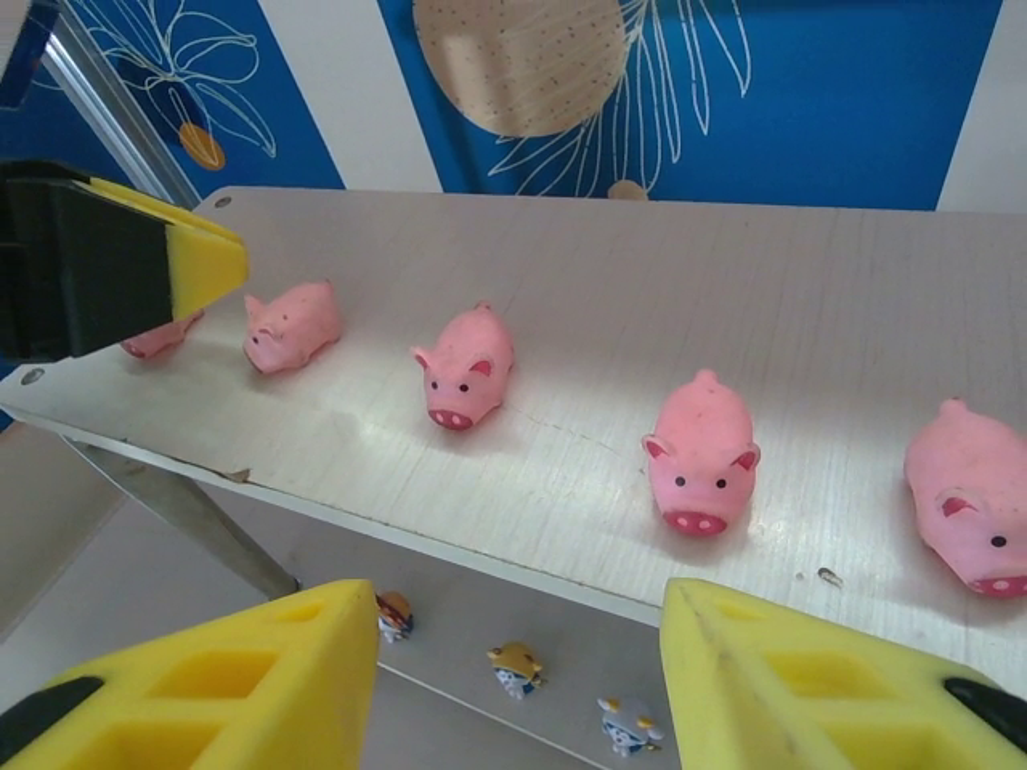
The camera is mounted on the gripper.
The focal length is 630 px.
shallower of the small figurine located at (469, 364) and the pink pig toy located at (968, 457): pink pig toy
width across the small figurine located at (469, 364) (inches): 1.5
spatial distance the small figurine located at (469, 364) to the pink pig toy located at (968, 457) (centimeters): 15.1
